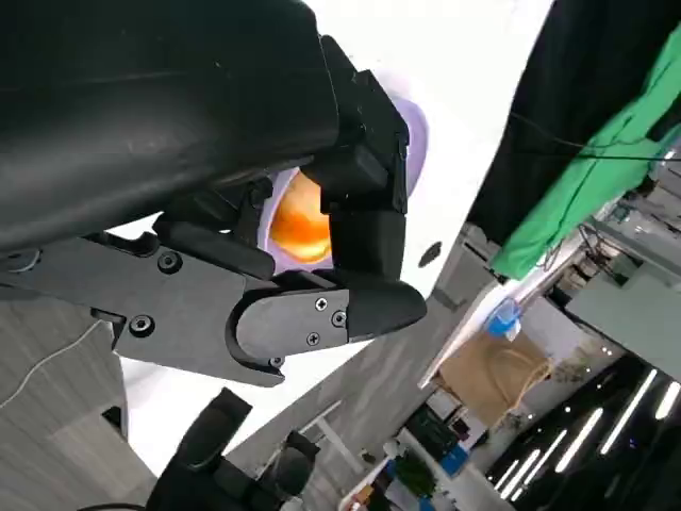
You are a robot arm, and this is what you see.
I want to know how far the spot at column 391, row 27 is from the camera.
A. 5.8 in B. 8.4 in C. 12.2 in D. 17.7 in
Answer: C. 12.2 in
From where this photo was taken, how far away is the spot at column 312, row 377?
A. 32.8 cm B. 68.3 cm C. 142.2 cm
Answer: B. 68.3 cm
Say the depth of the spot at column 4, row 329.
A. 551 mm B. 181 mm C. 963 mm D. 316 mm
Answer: C. 963 mm
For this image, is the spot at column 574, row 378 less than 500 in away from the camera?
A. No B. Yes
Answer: B. Yes
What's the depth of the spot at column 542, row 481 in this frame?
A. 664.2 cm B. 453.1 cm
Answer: B. 453.1 cm
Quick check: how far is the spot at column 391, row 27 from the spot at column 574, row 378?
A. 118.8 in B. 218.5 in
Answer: B. 218.5 in
